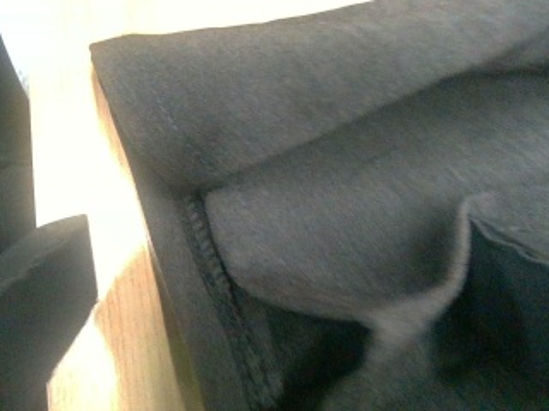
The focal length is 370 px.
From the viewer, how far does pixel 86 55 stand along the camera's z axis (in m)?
0.107

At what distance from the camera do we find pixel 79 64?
10.6 cm

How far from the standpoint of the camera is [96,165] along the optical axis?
0.095m

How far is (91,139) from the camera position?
3.83 inches

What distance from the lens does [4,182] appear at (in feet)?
0.577

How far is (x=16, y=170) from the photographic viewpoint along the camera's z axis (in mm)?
180

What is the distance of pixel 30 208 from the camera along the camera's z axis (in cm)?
17.1
